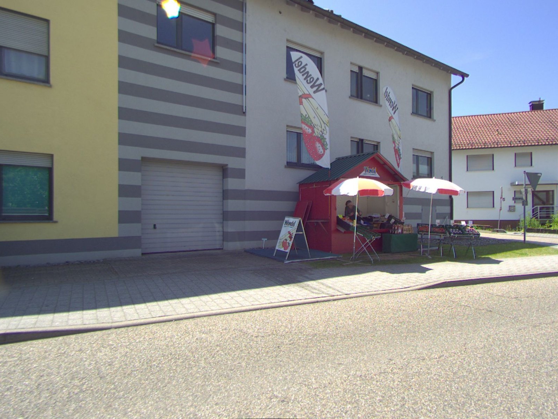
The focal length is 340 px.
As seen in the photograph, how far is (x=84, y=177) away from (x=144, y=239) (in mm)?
2093

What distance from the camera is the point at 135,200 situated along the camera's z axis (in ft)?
28.3

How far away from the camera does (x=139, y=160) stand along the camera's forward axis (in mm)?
9046

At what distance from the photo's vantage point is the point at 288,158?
12015 millimetres

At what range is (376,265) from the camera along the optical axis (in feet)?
27.0

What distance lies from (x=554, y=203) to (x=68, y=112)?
30609mm

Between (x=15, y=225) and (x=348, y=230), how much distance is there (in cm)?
811

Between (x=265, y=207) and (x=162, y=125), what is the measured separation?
381cm

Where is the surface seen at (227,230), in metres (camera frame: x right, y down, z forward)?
(-1.54, 0.60, 10.11)

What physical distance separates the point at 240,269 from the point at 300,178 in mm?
4626

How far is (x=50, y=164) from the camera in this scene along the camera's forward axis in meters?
7.59

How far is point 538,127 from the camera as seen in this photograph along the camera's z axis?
2658 centimetres

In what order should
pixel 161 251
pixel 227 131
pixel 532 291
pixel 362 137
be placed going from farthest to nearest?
pixel 362 137 > pixel 227 131 > pixel 161 251 > pixel 532 291

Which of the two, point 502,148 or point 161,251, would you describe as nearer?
point 161,251

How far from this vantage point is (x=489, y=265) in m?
8.53

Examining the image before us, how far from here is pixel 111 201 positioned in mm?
8289

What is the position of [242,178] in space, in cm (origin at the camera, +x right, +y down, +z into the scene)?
(-112, -90, 1041)

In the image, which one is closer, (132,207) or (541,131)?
(132,207)

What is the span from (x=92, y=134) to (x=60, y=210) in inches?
72.3

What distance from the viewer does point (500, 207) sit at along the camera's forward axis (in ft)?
86.5

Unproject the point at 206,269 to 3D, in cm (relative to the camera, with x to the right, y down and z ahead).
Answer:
(-151, 118, 706)

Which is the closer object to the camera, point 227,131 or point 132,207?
point 132,207

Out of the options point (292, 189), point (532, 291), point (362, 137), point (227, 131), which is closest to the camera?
point (532, 291)
